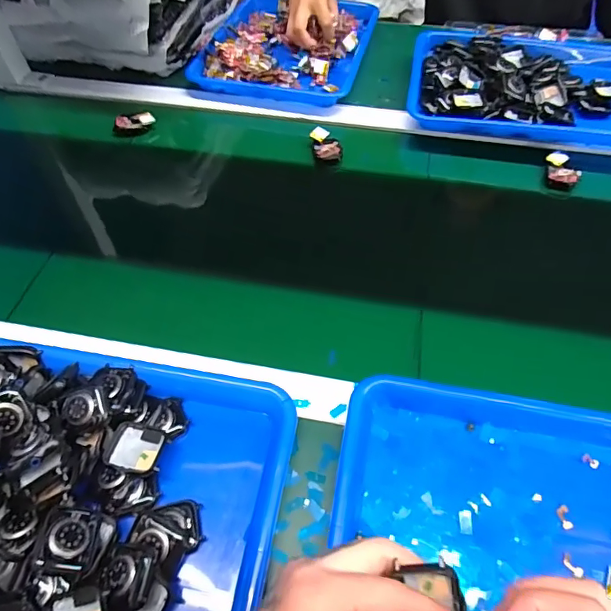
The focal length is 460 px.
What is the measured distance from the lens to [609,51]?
0.687 metres

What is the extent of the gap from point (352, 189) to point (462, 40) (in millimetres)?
441

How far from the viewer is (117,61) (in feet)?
2.289

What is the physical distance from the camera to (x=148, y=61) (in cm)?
68.5

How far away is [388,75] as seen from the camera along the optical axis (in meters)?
0.716

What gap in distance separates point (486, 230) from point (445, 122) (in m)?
0.575

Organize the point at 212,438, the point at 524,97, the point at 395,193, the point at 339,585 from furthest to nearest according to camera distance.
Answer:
the point at 395,193
the point at 524,97
the point at 212,438
the point at 339,585

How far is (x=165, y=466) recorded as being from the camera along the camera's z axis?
37.8 cm

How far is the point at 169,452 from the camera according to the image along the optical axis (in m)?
0.383

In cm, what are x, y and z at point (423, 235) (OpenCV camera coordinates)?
(28.3, -16.8, 111.2)

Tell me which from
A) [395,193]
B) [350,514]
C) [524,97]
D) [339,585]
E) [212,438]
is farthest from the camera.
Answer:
[395,193]

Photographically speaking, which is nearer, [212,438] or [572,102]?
[212,438]

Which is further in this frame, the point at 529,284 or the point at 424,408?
the point at 529,284

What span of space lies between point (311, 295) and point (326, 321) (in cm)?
7.4

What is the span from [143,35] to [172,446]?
54.2 centimetres

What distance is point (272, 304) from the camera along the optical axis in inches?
42.28

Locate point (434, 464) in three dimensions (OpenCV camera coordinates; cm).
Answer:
(10.5, 12.9, 37.7)

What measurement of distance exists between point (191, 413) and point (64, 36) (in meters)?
0.606

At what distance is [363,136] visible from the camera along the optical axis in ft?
2.185

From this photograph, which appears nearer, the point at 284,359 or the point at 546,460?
the point at 546,460

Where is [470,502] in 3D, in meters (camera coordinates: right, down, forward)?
(0.127, 0.151, 0.356)

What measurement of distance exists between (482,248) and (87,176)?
0.883 metres

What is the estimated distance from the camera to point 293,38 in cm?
72.1
